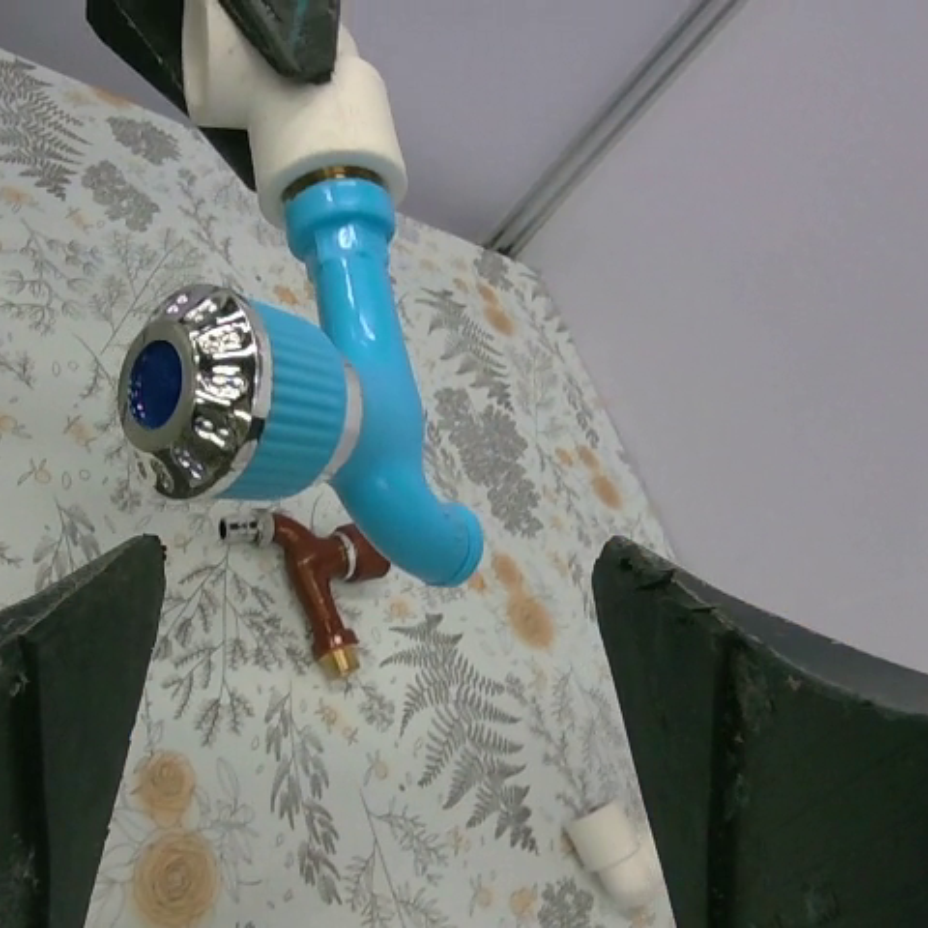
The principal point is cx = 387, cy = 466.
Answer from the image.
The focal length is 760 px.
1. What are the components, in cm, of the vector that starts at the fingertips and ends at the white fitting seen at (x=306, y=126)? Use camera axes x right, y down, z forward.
[-1.7, -9.7, 2.6]
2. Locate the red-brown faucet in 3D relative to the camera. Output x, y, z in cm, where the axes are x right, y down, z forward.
[-2.8, 5.4, 45.9]
